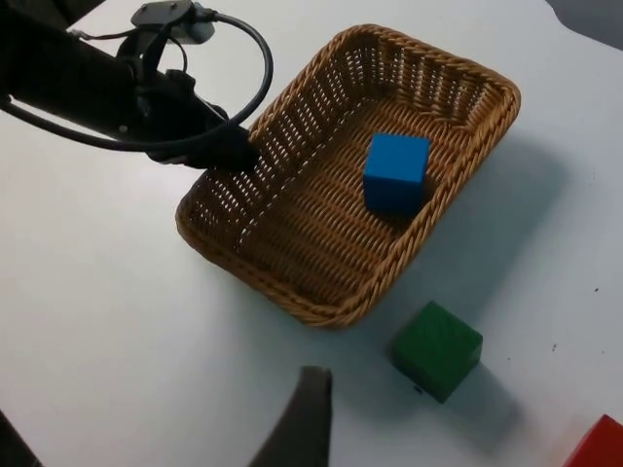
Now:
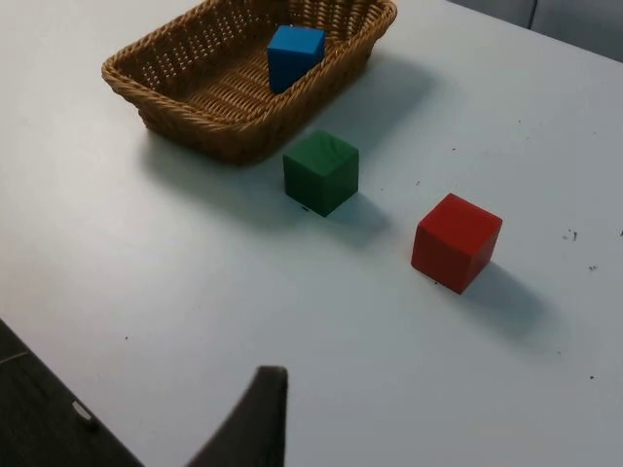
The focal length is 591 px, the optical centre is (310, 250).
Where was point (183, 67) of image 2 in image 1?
[263, 178]
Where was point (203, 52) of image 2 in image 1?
[284, 152]
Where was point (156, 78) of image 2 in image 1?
[234, 204]
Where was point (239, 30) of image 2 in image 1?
[323, 112]
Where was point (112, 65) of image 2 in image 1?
[186, 215]
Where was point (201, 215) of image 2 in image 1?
hidden
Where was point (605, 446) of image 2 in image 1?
out of view
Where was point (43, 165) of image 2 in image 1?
[123, 323]
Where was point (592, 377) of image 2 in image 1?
out of view
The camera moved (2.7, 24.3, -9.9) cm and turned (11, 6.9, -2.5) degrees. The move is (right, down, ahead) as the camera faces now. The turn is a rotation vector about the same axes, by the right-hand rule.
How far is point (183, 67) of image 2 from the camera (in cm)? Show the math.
Same point in image 1: (263, 178)
Lens distortion: small
With the camera's turn undone = (263, 178) rotated by (-11, -6.9, 2.5) degrees = (191, 288)
Shift in y = 288 - 67 = 221 px
Pixels from centre = 288 - 250 = 38 px
Depth = (focal length · move down - pixels from centre · move ahead) / shift = (591 · 24.3 - 38 · (-9.9)) / 221 = (14361.3 - (-376.2)) / 221 = 14737.5 / 221 = 66.7 cm
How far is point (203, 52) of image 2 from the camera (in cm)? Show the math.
Same point in image 1: (284, 152)
Lens distortion: small
With the camera's turn undone = (284, 152) rotated by (-11, -6.9, 2.5) degrees = (214, 263)
Shift in y = 263 - 52 = 211 px
Pixels from centre = 263 - 250 = 13 px
Depth = (focal length · move down - pixels from centre · move ahead) / shift = (591 · 24.3 - 13 · (-9.9)) / 211 = (14361.3 - (-128.7)) / 211 = 14490 / 211 = 68.7 cm
